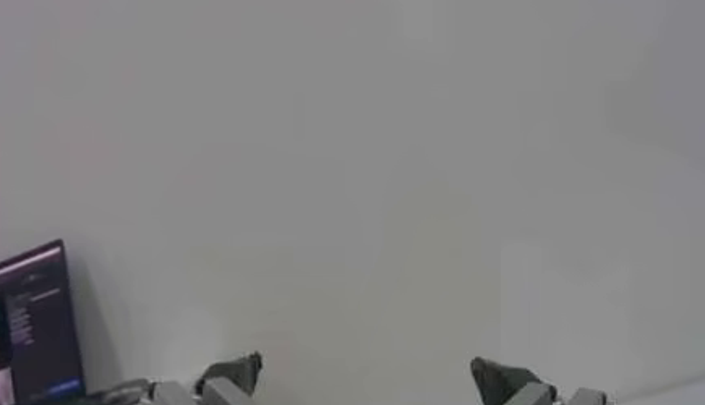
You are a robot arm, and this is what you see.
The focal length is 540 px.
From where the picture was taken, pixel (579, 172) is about 26.3 inches away.
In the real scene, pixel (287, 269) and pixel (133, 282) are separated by 9.9 inches, point to point.
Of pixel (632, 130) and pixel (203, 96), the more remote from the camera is pixel (203, 96).
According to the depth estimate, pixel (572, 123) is 26.4 inches from the camera.
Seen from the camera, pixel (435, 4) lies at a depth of 28.0 inches.
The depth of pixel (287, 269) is 29.5 inches.
